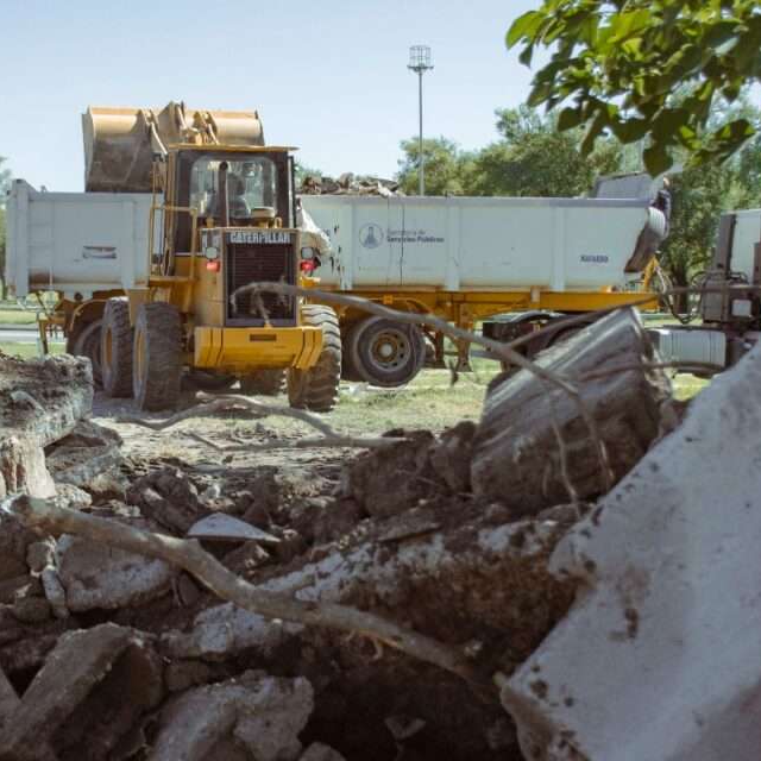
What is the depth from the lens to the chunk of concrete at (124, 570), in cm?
395.5
